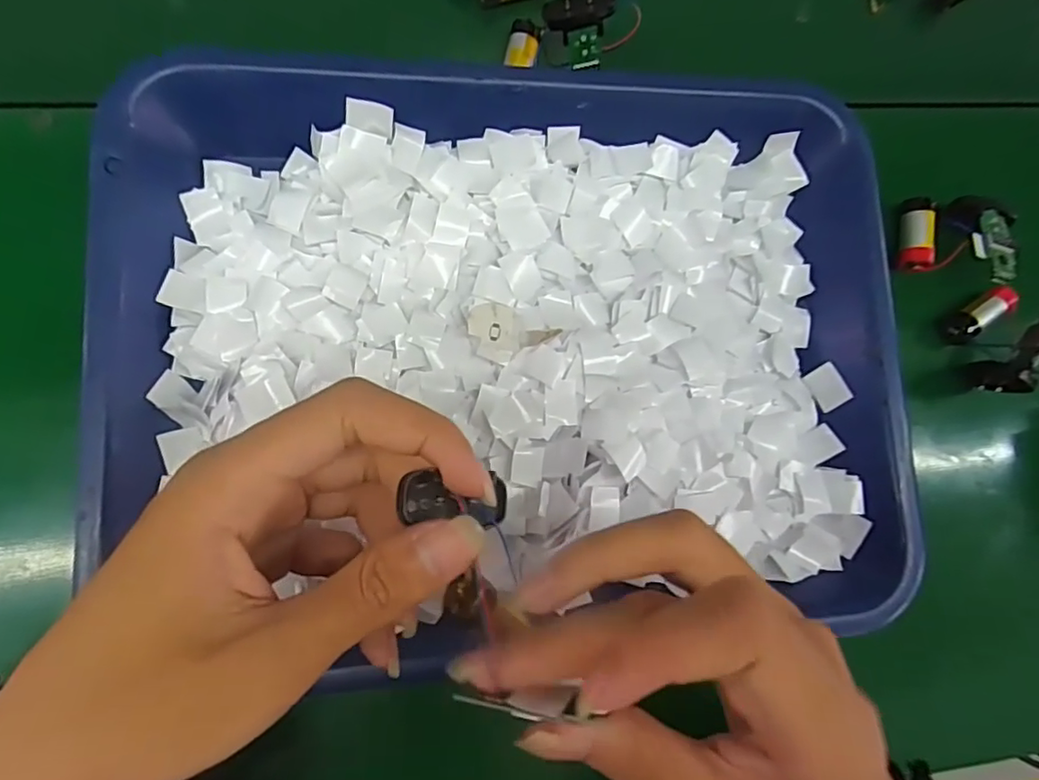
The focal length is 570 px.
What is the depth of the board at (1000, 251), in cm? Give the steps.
Opposite edges: (991, 208), (1008, 282)
Real size ~ 3.8 cm
Apparent size = sqrt((1008 - 991)**2 + (282 - 208)**2) = 76 px
Distance = focal length * real size / apparent size = 570 * 3.8 / 76 = 28.5 cm
